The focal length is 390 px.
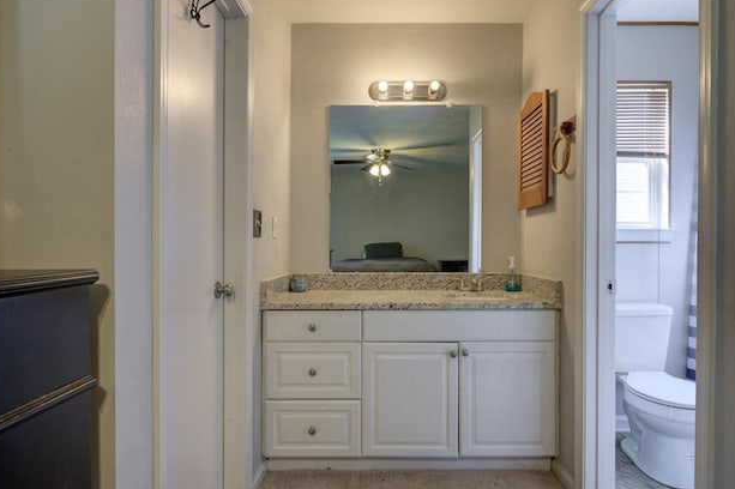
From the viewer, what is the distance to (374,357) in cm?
185

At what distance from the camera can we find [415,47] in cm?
242

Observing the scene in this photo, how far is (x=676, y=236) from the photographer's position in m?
2.39

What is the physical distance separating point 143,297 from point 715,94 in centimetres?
142

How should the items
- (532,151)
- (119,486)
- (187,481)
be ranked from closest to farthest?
1. (119,486)
2. (187,481)
3. (532,151)

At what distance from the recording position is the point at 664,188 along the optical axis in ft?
7.86

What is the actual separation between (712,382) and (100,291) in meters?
1.38

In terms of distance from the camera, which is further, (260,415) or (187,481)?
(260,415)

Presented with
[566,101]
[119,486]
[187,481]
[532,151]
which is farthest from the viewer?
[532,151]

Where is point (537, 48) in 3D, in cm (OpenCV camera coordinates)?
(95, -109, 215)

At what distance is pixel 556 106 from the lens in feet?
6.19

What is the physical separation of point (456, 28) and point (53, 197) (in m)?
2.38

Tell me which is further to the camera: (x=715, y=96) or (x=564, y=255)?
(x=564, y=255)

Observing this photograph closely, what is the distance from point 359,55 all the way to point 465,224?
125cm

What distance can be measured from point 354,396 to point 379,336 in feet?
1.02

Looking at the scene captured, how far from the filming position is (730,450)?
87 centimetres

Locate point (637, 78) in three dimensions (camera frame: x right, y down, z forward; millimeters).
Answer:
(1691, -1040, 2412)

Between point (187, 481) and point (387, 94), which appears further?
point (387, 94)

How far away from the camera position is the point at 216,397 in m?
1.52

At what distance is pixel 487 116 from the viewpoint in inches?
95.3

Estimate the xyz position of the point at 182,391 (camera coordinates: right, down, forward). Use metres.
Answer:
(-0.57, 0.45, 1.19)

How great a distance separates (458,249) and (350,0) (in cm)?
157

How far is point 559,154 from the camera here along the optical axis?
72.6 inches
